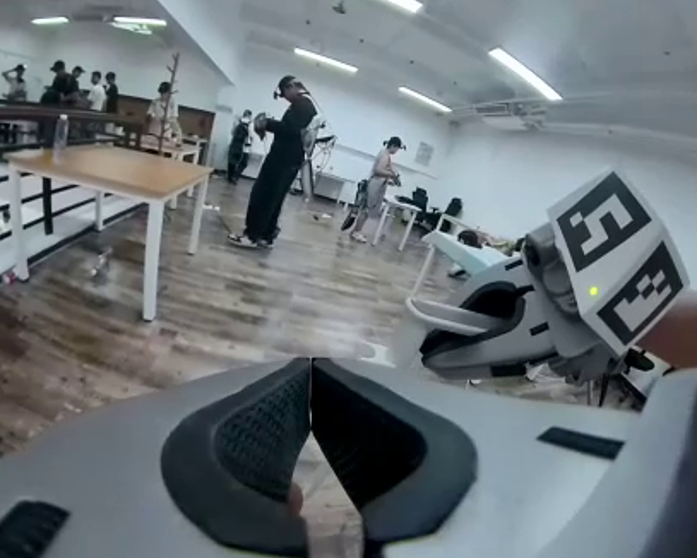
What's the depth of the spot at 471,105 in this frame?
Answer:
approximately 14.4 ft
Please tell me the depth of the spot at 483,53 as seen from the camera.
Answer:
approximately 9.6 ft
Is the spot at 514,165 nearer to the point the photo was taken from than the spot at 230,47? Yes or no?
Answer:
no
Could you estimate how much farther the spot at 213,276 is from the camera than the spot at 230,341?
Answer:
approximately 1.5 ft
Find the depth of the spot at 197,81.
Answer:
approximately 13.1 ft
